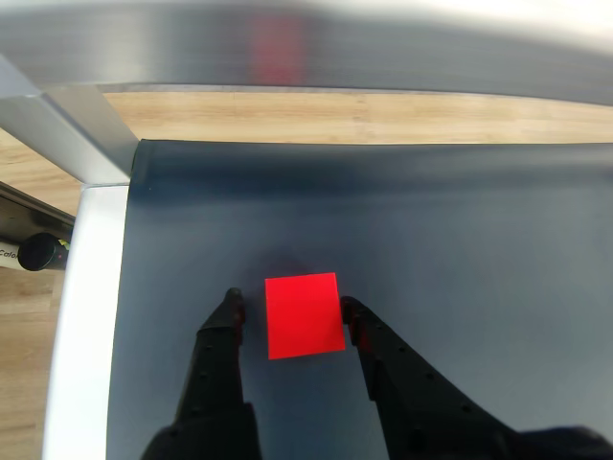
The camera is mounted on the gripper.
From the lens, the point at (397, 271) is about 158 mm away.
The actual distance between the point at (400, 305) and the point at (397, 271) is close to 21 mm.
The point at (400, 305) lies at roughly 152 mm from the camera.
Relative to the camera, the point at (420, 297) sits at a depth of 154 mm.
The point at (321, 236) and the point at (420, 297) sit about 76 mm from each other.
